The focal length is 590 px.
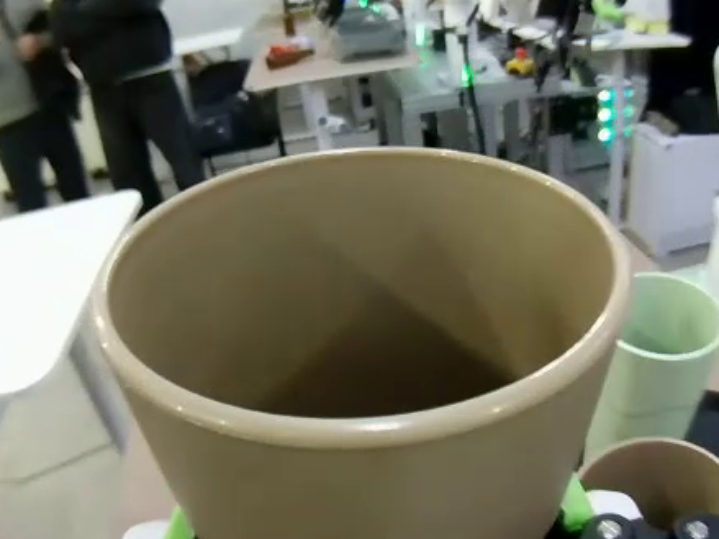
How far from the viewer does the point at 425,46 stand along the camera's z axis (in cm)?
249.0

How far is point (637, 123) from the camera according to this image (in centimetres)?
215.4

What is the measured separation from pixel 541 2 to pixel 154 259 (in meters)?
0.673

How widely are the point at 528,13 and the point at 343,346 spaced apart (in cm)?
65.9

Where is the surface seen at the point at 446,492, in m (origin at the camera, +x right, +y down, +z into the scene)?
(0.010, 0.025, 0.065)

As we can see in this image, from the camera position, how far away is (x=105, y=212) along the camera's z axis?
40.47 inches

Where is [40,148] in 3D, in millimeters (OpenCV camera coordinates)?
(-1370, -516, 2278)

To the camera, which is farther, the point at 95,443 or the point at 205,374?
the point at 95,443

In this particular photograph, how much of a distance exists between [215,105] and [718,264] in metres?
2.518

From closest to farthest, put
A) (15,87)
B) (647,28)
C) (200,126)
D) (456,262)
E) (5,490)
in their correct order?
(456,262)
(5,490)
(647,28)
(15,87)
(200,126)

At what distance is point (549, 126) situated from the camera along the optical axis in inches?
80.57

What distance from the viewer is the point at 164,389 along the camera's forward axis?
2.55 inches

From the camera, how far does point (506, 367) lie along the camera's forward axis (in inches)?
4.98

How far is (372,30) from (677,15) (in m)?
1.299

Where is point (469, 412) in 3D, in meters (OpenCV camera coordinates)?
(0.011, 0.015, 0.060)

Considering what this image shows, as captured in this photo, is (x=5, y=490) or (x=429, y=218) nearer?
(x=429, y=218)

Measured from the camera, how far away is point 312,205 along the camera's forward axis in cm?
12.2

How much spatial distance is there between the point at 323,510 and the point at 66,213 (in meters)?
1.146

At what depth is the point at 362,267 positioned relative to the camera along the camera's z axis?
0.130 m

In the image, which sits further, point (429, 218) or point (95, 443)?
point (95, 443)

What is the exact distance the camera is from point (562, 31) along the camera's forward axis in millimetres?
658

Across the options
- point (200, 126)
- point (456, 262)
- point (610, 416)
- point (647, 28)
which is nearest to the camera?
point (456, 262)

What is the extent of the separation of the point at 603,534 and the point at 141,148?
2422mm
